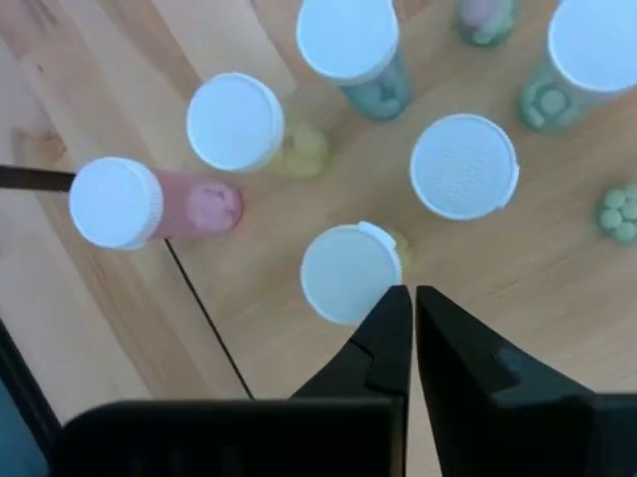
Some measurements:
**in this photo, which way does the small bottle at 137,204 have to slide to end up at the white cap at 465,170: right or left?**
right

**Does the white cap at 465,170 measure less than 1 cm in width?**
no

